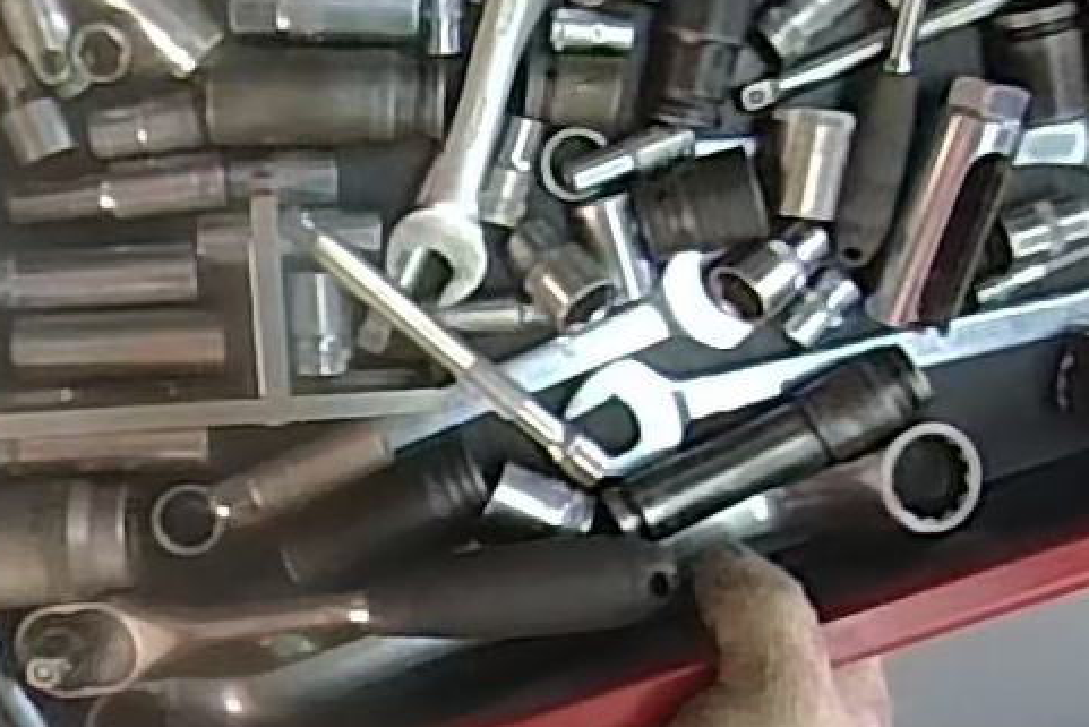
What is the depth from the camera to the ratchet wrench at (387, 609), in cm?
47.8
